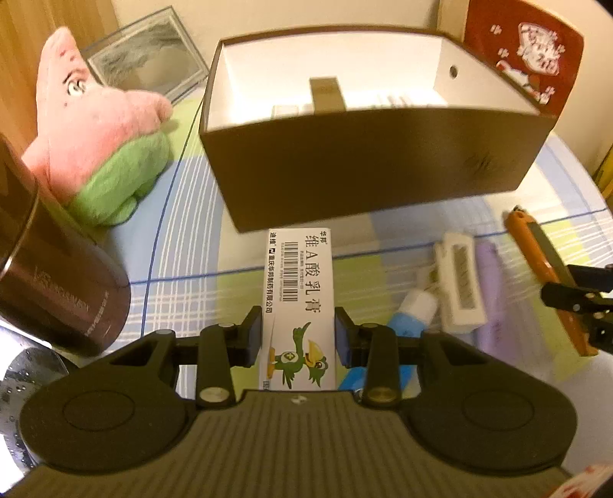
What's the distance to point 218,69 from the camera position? 10.5in
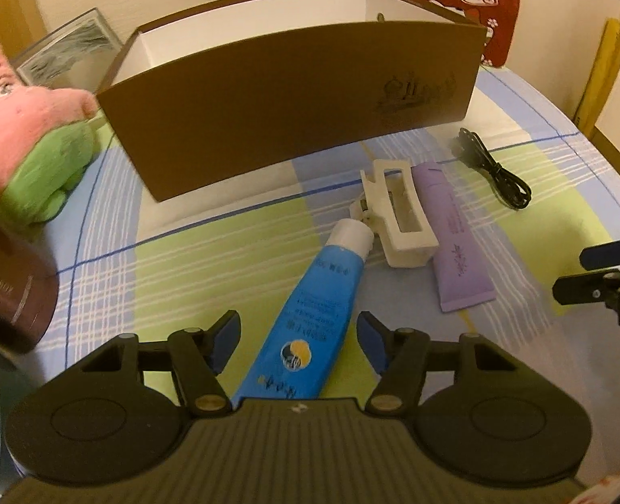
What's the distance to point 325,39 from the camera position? 6.7in
